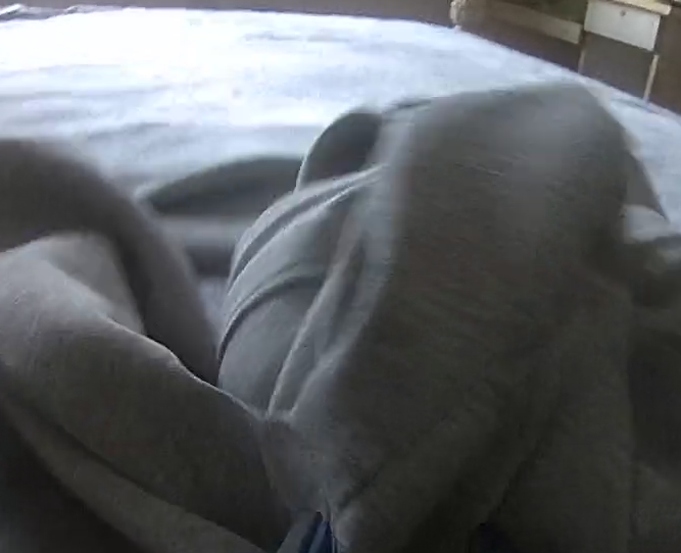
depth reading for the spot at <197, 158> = 577 millimetres
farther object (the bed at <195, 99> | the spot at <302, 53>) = the spot at <302, 53>
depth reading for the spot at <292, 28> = 1295 millimetres
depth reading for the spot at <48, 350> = 198 millimetres
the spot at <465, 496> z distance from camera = 126 millimetres
